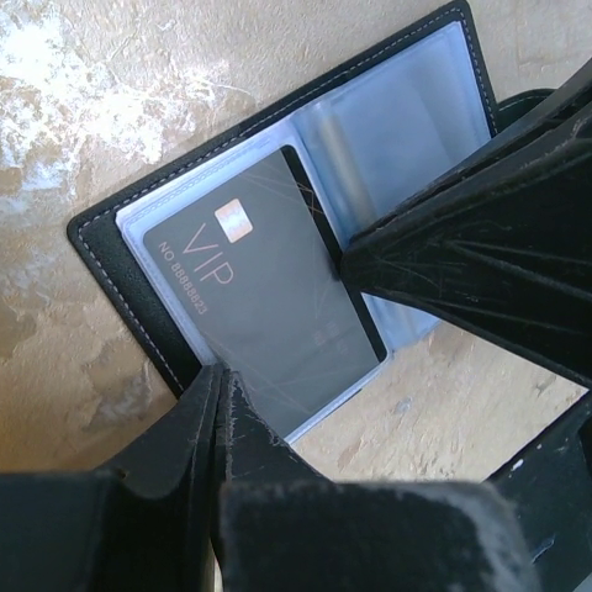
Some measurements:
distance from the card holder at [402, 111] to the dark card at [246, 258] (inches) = 3.1
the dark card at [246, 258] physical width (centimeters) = 5.4
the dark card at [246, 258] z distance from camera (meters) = 0.157
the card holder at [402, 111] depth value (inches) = 6.7
